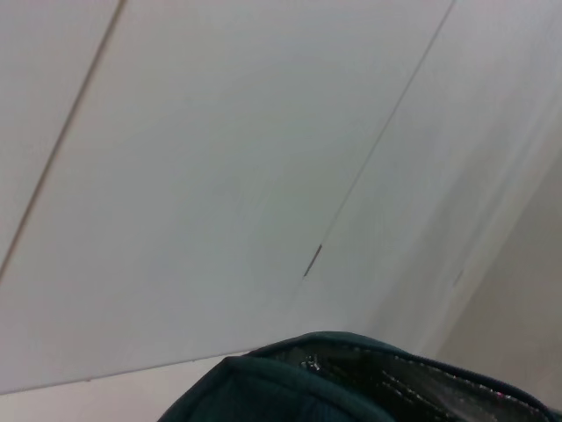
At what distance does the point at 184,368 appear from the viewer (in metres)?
0.51

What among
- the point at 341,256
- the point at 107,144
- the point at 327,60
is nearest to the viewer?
the point at 107,144

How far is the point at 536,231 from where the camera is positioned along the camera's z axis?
4.746ft

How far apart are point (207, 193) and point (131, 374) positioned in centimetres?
17.3

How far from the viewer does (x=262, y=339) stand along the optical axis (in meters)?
0.63

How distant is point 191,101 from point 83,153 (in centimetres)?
8.1

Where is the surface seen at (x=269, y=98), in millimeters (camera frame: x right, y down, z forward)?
(-5, -89, 417)

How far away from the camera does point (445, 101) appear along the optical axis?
671mm

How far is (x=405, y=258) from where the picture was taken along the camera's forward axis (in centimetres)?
86.2

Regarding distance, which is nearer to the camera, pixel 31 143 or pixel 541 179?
pixel 31 143

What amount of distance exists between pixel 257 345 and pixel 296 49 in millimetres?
352

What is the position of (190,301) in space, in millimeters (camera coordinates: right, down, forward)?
(-75, 78, 474)

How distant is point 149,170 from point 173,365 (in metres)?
0.23

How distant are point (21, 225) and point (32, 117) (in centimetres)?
6.5

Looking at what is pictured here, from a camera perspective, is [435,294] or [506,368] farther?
[506,368]

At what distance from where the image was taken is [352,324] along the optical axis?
2.753 feet

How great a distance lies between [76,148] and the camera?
0.31 m

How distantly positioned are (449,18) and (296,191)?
254 mm

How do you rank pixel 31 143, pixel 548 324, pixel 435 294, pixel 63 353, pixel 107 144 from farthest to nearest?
pixel 548 324 > pixel 435 294 > pixel 63 353 > pixel 107 144 > pixel 31 143

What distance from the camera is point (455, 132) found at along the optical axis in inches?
29.34

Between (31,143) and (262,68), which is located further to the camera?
(262,68)

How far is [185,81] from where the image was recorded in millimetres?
347

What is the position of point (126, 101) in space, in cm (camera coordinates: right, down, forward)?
(-8.9, -6.7, 32.1)
